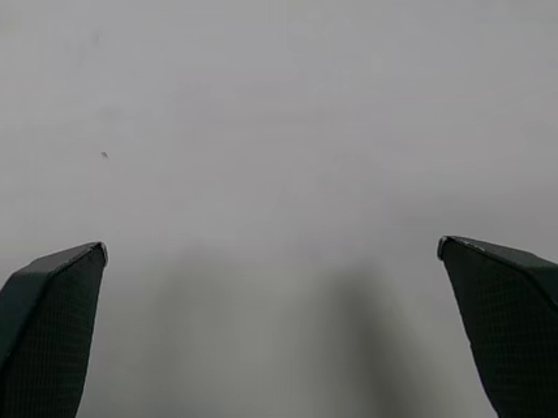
What's the depth to pixel (x=494, y=274), in meters? Digits only.

0.087

Tell me the distance from the viewpoint to pixel (x=227, y=235). In meters, please. Digits only.

0.137

Okay, pixel (x=269, y=335) versus pixel (x=101, y=180): which one's closer to the camera?

pixel (x=269, y=335)

